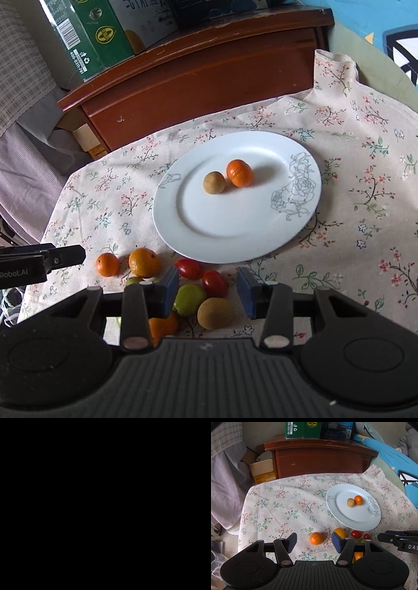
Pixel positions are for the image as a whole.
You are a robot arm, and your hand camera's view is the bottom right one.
Between the tangerine at x=315, y=538 and point x=370, y=563, the more distant from the lens is the tangerine at x=315, y=538.
The picture puts the cardboard box at x=262, y=469 at a depth of 403 mm.
The distance separating the tangerine at x=315, y=538 and the dark wooden cabinet at x=321, y=459 is roughly 290 mm.
In this image, the depth of the dark wooden cabinet at x=321, y=459 is roughly 335 mm.
The direct distance between the cardboard box at x=262, y=469 and point x=365, y=460 works out to 507 mm.
